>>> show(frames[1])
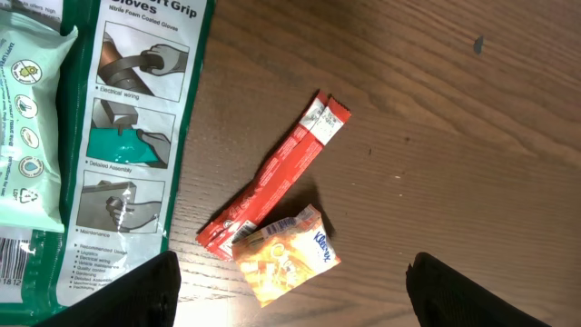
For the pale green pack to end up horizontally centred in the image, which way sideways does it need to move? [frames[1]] right
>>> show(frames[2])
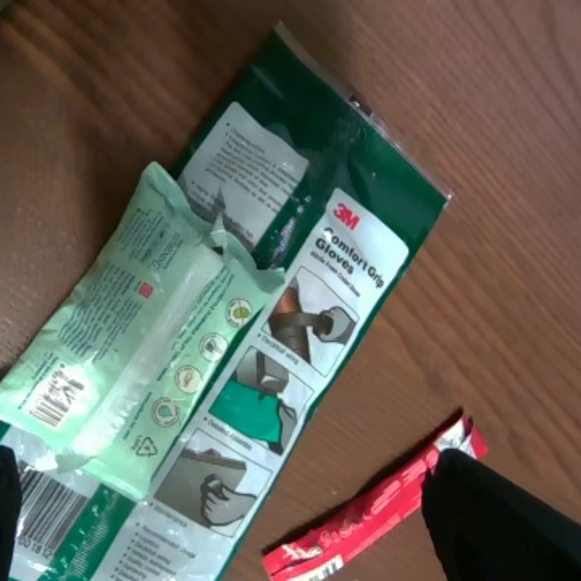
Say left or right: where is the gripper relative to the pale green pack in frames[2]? right
